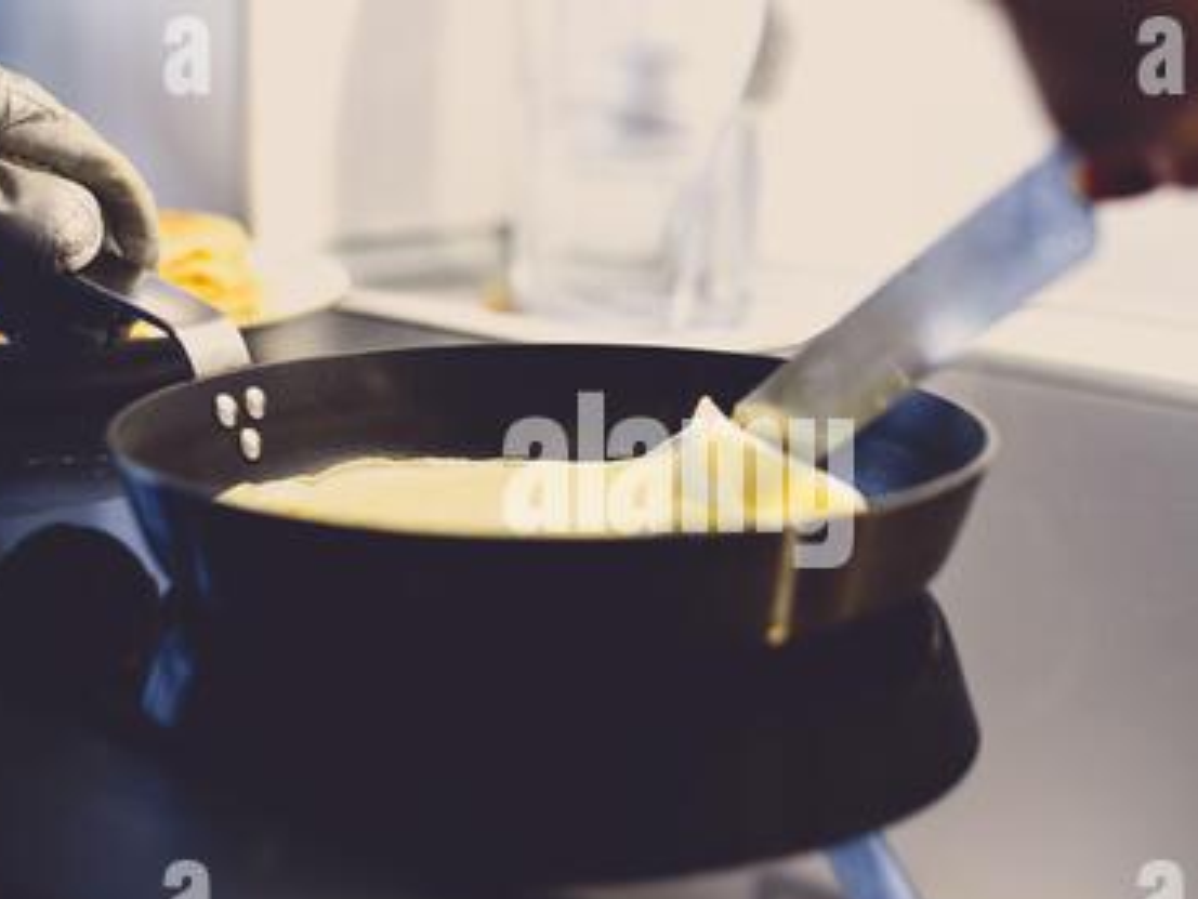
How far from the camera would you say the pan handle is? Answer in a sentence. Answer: The camera is 119.1 cm from the pan handle.
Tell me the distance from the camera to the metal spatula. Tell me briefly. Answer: Depth: 96.3 cm.
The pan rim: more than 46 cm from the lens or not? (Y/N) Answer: Y
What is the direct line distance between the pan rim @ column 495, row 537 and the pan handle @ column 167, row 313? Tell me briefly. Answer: About 38.3 cm.
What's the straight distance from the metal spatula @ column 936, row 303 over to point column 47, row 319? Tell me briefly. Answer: Looks like 44.0 cm.
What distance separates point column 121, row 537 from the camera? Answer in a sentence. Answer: Point column 121, row 537 sits about 109.5 cm away.
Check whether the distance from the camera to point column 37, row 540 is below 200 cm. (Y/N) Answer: Y
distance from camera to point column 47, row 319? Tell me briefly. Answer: Roughly 123.7 cm from the viewpoint.
